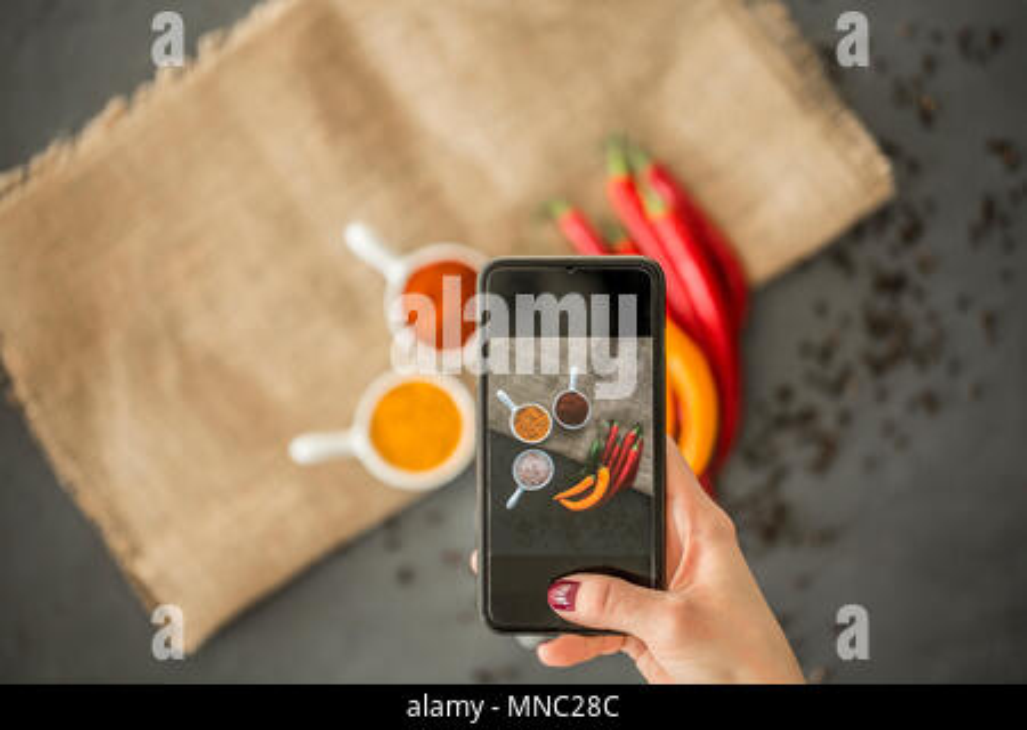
Question: The black smartphone at column 569, row 430 — depth?
Answer: Approx. 0.446 metres.

Question: Give me the range from the camera to pixel column 948, row 614.
Answer: Approx. 0.611 metres.

Question: Could you estimate how far pixel column 653, row 299 is from the camera?
Answer: Approx. 0.439 metres.

Question: I'd like the distance from the camera to pixel column 491, row 523.
Answer: Approx. 0.451 metres.

Question: How far is pixel column 149, row 448 from where the picture was taken?
Answer: Approx. 0.596 metres.

Question: Can you measure pixel column 948, row 614 to the black smartphone at column 569, row 430?
Answer: Approx. 0.302 metres.

